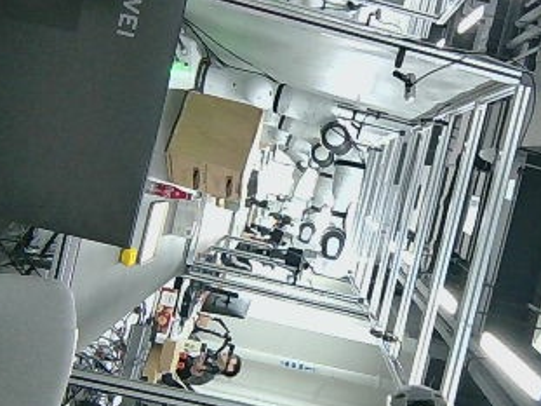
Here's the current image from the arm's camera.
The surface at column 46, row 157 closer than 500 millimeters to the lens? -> Nope
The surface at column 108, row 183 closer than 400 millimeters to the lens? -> Nope
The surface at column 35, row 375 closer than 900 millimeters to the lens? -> Nope
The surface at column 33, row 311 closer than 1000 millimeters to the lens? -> Nope
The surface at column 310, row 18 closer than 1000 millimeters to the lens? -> Nope
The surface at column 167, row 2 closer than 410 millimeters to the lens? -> Nope
